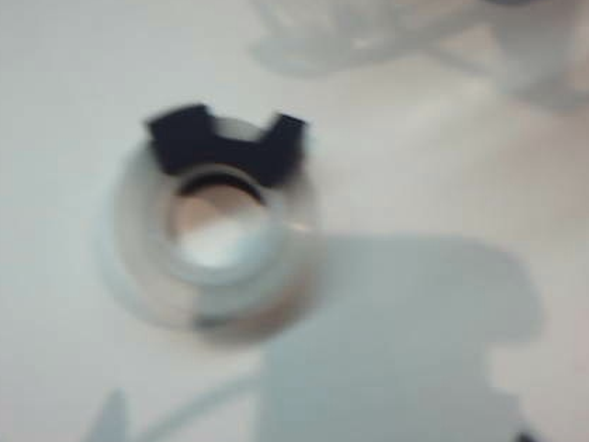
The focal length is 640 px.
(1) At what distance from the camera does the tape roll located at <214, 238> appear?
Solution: 167 mm.
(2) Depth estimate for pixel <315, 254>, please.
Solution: 167 mm.
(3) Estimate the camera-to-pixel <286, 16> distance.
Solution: 193 mm.
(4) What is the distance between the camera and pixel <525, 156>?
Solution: 179 mm.
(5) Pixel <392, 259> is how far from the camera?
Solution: 167 mm.
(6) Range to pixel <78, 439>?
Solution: 149 mm.
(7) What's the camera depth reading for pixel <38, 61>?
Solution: 183 mm.
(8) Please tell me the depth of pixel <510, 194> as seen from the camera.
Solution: 175 mm.
